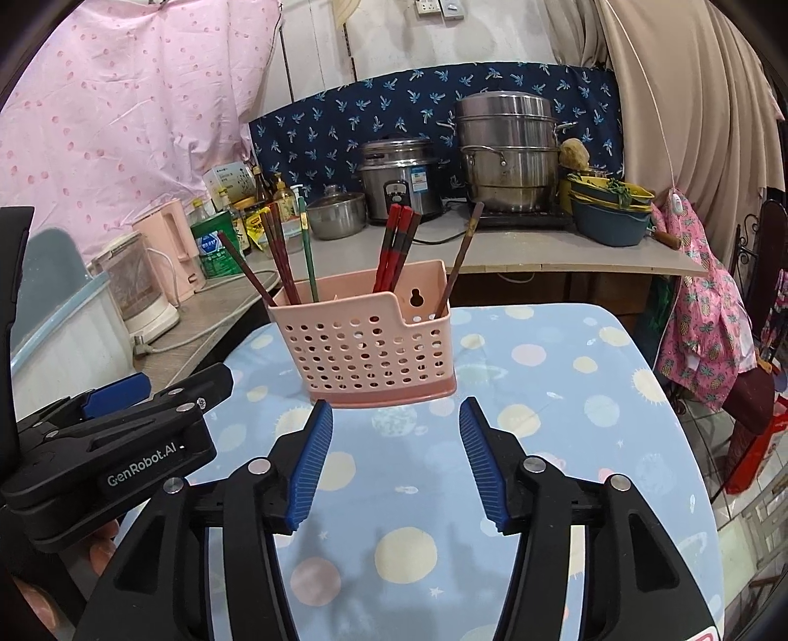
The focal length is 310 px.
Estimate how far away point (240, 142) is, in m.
0.94
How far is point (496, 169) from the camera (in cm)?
64.1
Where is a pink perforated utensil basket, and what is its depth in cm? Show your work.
Location: (359, 348)
Edge pixels: (290, 351), (450, 327)
Span in pixels = √((450 − 290)² + (351 − 327)²) = 162 px
Physical span ≈ 17.7 cm
Depth = focal length × physical span ÷ span in pixels = 310 × 17.7 ÷ 162 = 33.9 cm
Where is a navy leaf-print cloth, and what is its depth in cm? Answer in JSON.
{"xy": [310, 141], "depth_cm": 99.4}
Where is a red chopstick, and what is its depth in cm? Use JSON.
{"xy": [395, 210], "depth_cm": 23.8}
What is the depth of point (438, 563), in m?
0.20
